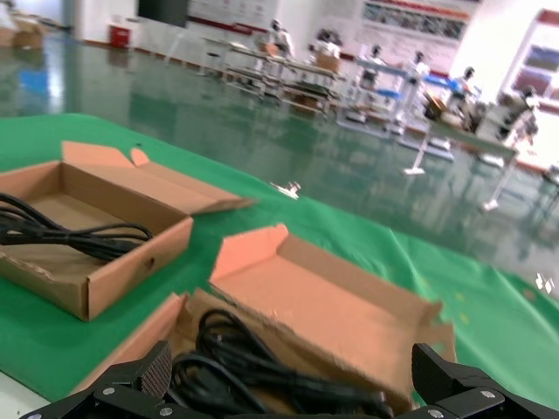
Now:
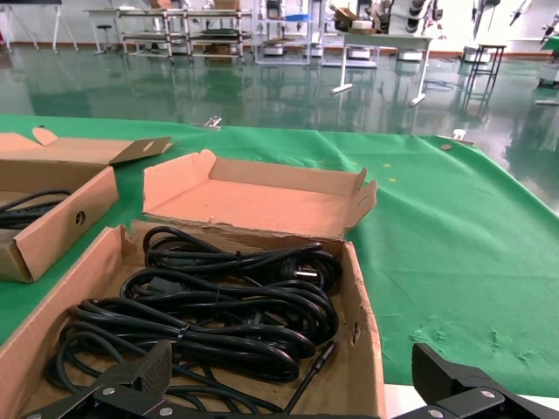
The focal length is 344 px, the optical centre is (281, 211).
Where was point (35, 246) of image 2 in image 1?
[102, 287]
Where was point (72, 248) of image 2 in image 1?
[132, 292]
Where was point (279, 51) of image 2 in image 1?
[362, 119]
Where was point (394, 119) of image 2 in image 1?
[457, 215]
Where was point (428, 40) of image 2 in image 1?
[516, 152]
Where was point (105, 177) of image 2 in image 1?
[183, 228]
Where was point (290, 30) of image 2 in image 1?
[377, 103]
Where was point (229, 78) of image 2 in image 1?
[306, 129]
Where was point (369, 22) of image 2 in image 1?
[459, 118]
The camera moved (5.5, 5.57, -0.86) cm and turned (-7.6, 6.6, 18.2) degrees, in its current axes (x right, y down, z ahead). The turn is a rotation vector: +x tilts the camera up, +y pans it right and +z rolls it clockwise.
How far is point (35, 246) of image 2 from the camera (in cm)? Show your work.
Same point in image 1: (102, 287)
Lens distortion: small
With the camera's turn undone = (102, 287) rotated by (7.6, -6.6, -18.2) degrees = (83, 304)
Parallax in y = 304 − 246 = 58 px
Pixels from centre = 304 − 211 = 93 px
Depth = (focal length × move down − pixels from centre × move ahead) / parallax = (344 × 5.57 − 93 × (-0.86)) / 58 = (1916.08 − (-79.98)) / 58 = 1996.06 / 58 = 34.4 cm
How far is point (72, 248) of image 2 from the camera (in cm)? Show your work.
Same point in image 1: (132, 292)
Lens distortion: small
With the camera's turn undone = (132, 292) rotated by (7.6, -6.6, -18.2) degrees = (116, 298)
Parallax in y = 298 − 248 = 50 px
Pixels from centre = 298 − 211 = 87 px
Depth = (focal length × move down − pixels from centre × move ahead) / parallax = (344 × 5.57 − 87 × (-0.86)) / 50 = (1916.08 − (-74.82)) / 50 = 1990.9 / 50 = 39.8 cm
